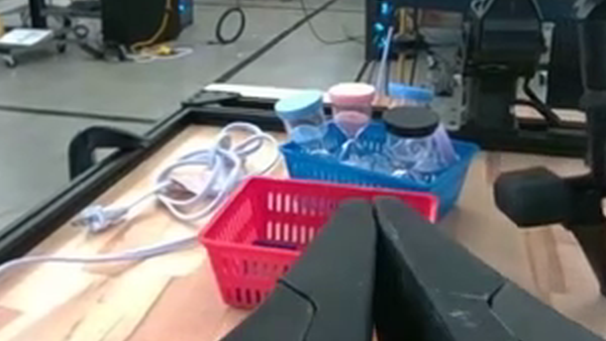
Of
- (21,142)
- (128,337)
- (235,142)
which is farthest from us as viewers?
(21,142)

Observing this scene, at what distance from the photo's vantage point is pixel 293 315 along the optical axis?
0.068 metres

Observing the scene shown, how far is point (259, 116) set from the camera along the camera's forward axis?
0.795 meters

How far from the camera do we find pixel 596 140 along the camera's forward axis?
1.438 feet

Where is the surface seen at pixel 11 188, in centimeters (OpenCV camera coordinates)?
(-111.7, 6.6, 253.4)

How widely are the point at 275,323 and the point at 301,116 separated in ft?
1.709

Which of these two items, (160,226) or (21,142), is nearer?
(160,226)

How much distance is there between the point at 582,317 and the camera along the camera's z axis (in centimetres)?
45.6

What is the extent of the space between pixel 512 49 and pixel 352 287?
0.665 meters

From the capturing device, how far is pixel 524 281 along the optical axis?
1.632 ft

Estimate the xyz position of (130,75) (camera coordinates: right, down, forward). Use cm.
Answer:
(-102.5, -56.8, 387.0)

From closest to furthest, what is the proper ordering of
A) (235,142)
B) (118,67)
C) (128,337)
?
(128,337) < (235,142) < (118,67)

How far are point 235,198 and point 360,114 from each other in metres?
0.162

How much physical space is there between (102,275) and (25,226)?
3.54 inches

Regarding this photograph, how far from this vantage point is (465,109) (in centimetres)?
75.0

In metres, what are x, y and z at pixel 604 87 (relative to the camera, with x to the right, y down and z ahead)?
(0.197, -0.054, 0.419)

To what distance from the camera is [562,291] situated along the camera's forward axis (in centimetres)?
48.4

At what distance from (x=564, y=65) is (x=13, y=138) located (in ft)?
8.688

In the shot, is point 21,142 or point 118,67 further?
point 118,67

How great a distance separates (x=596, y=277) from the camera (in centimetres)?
46.9

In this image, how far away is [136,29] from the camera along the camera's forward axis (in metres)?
4.200

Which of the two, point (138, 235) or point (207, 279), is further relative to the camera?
point (138, 235)

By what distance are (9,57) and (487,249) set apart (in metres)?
4.121
